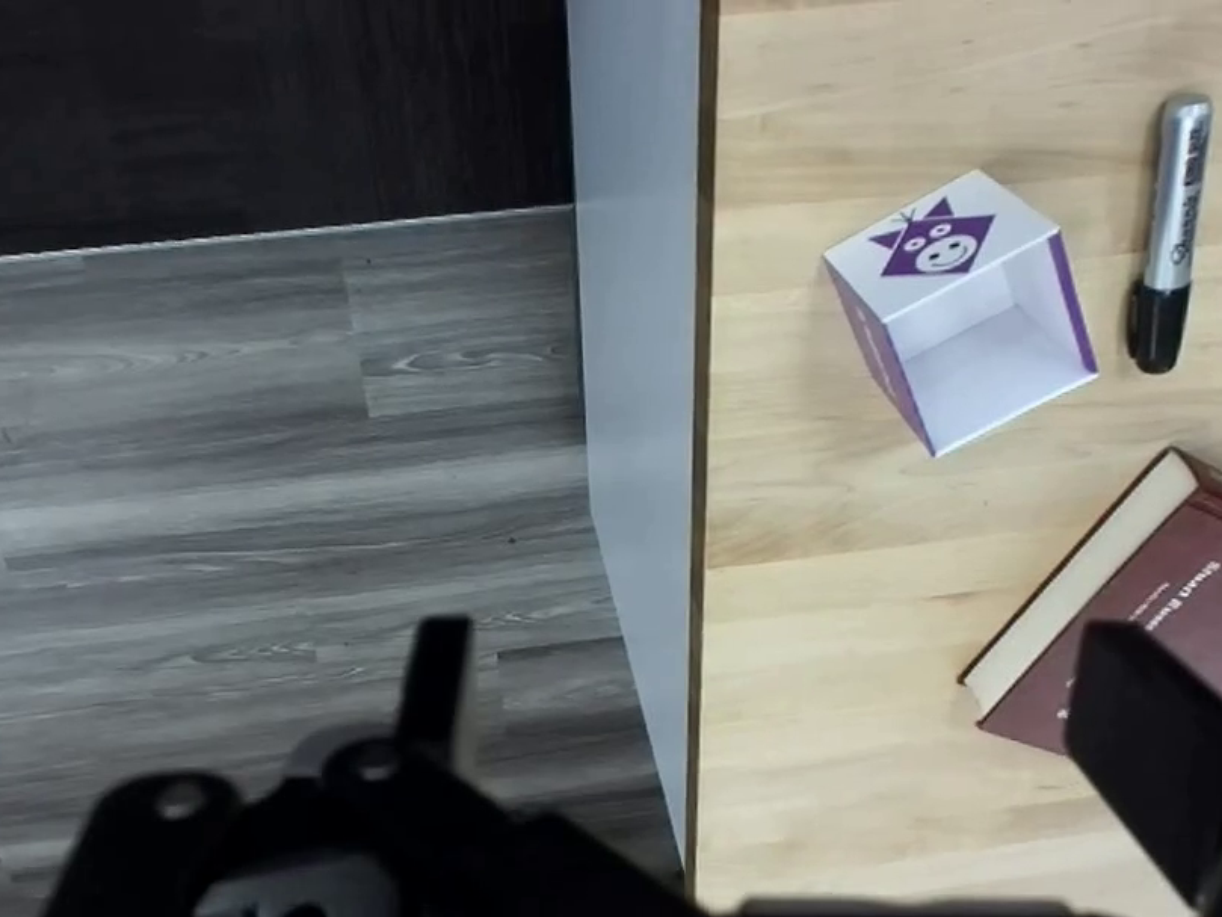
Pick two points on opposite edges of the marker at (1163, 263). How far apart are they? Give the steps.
Real span ≈ 14.0 cm
Edges: (1149, 374), (1185, 93)
Span in the image = sqrt((1185 - 1149)^2 + (374 - 93)^2) = 283 px
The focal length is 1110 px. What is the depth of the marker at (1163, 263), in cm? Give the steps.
Distance from the camera = focal length * real span / span in the image = 1110 * 14.0 / 283 = 54.9 cm
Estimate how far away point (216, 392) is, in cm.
150.7
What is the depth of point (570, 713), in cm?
195.5
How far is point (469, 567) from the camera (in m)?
1.737
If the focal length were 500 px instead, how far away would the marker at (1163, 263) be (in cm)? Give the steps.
Distance from the camera = focal length * real span / span in the image = 500 * 14.0 / 283 = 24.7 cm
